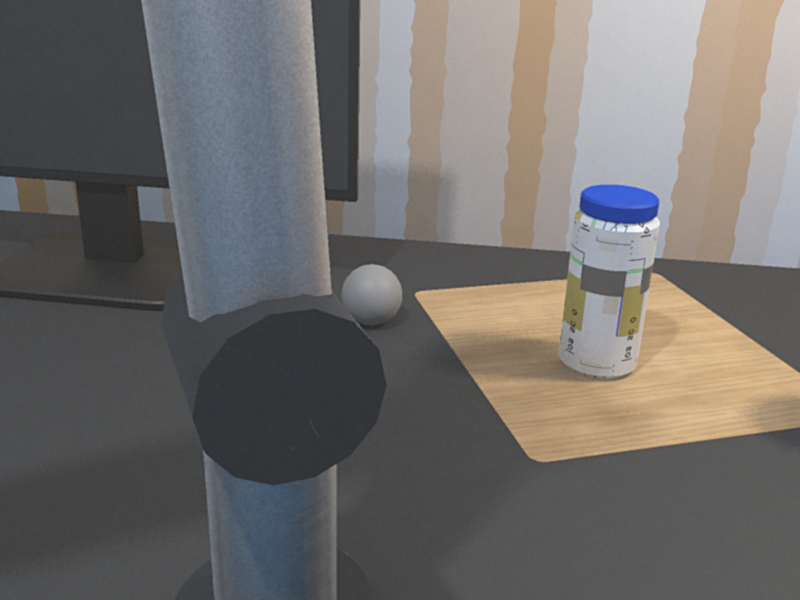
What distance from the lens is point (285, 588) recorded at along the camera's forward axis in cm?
39.3

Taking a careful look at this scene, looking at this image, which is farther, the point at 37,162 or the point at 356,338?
the point at 37,162

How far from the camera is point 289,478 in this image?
0.354m

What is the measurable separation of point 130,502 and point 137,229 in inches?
16.57

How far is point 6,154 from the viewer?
86.6 centimetres

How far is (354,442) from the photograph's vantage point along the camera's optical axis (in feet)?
1.179

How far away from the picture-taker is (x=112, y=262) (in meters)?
0.906

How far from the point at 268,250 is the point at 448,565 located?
0.267 metres

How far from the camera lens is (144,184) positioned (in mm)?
858

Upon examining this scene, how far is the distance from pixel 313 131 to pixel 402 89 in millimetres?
864

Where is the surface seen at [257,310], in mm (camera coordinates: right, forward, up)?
(-54, 327, -4)

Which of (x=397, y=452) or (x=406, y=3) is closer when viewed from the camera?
(x=397, y=452)

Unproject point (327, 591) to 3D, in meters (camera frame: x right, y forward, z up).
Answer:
(-0.035, 0.412, -0.140)

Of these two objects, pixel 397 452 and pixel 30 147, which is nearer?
pixel 397 452

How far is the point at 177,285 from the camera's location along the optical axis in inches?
15.16

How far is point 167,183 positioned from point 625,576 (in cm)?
57.6

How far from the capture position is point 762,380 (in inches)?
28.74

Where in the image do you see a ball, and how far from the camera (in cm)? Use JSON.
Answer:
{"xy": [372, 294], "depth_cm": 77.4}
